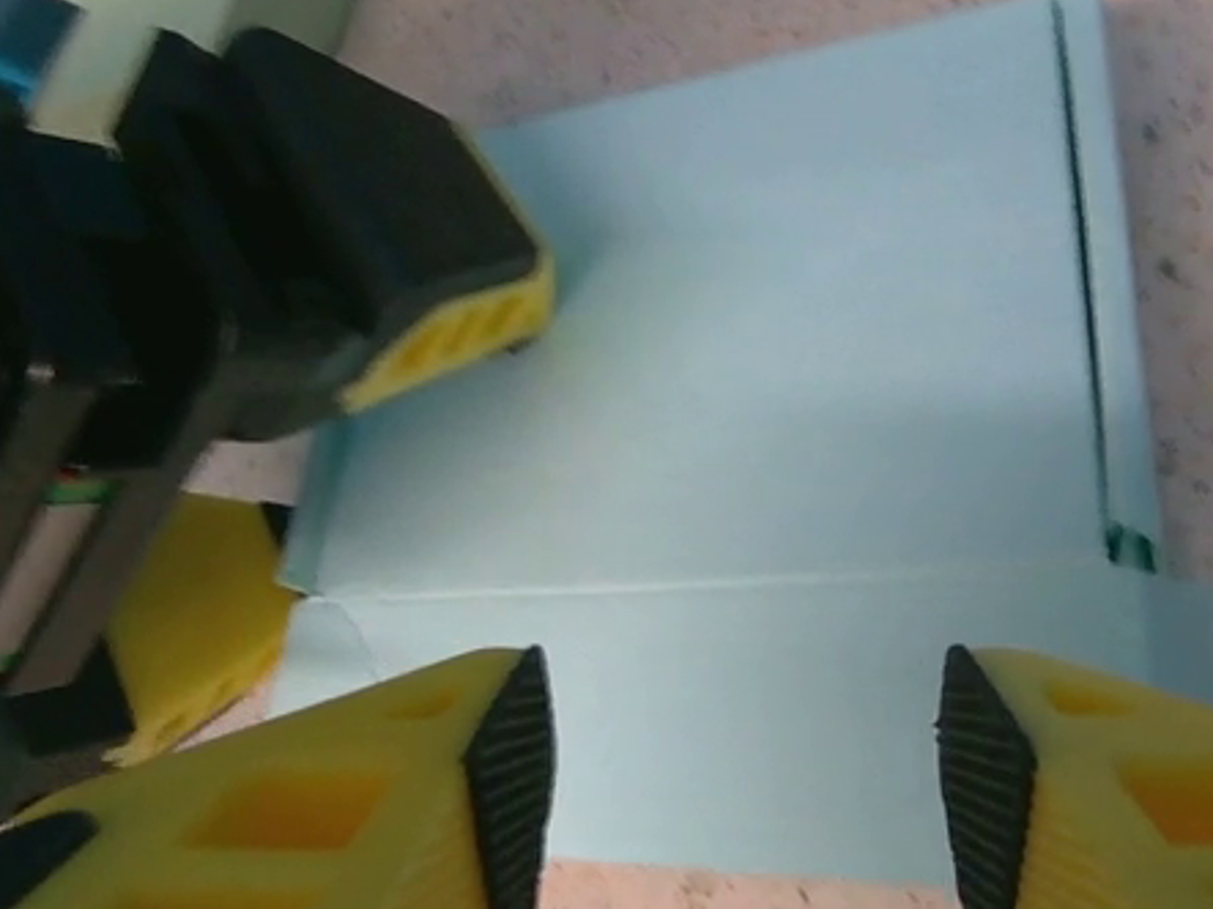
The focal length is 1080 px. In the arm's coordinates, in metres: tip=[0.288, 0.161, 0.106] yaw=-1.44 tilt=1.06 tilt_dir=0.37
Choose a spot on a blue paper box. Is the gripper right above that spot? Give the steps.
Blue paper box: pixel (806, 318)
Where the gripper would land: (995, 816)
Offset right in the picture: about -0.013 m
Offset up in the picture: about 0.074 m
Picture right, in the arm's axes = (cos(yaw), sin(yaw)) = (cos(-1.44), sin(-1.44)) = (0.130, -0.991)
Picture up, in the arm's axes = (-sin(yaw), cos(yaw)) = (0.991, 0.130)
Move = offset right * picture right + offset up * picture up = -0.013 * (0.130, -0.991) + 0.074 * (0.991, 0.130) = (0.072, 0.023) m
Goal = tip + move = (0.288, 0.161) + (0.072, 0.023) = (0.360, 0.184) m
Length of the move = sqrt(0.072^2 + 0.023^2) = 0.076 m
Lined up (within 0.02 m)? 0.076 >= 0.02, so no
